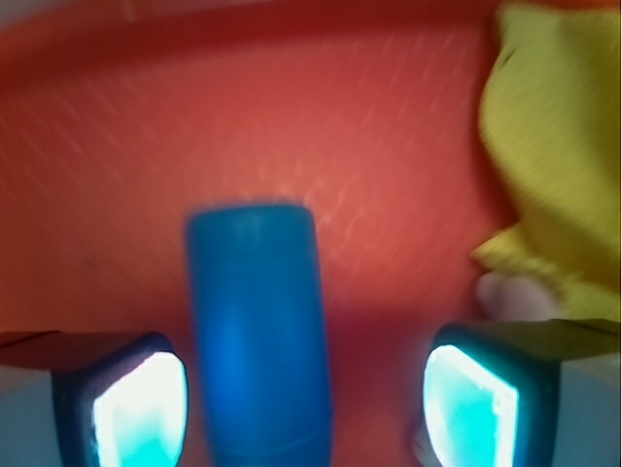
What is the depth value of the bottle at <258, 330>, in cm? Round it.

Approximately 7 centimetres.

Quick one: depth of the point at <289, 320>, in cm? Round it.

Approximately 8 centimetres.

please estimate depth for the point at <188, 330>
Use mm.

Approximately 101 millimetres.

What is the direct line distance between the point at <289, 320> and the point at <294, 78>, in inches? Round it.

Approximately 3 inches.

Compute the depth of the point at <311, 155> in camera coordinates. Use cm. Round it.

Approximately 10 centimetres.

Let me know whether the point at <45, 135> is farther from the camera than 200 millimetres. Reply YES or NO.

NO.

